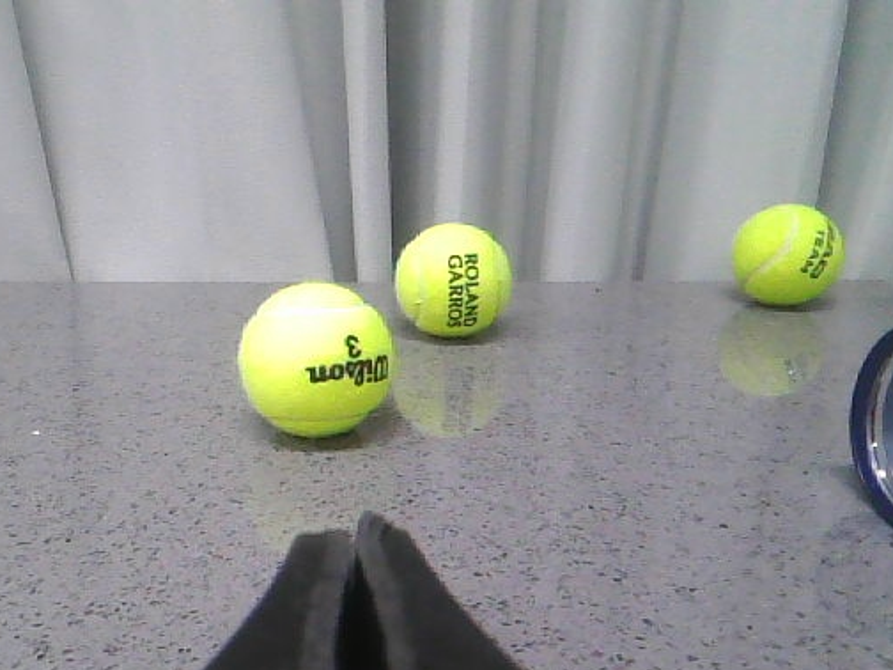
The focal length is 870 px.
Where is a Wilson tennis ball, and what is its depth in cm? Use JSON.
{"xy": [316, 346], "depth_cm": 35.5}
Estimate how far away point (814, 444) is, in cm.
37.8
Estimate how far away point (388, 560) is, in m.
0.11
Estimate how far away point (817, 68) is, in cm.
58.4
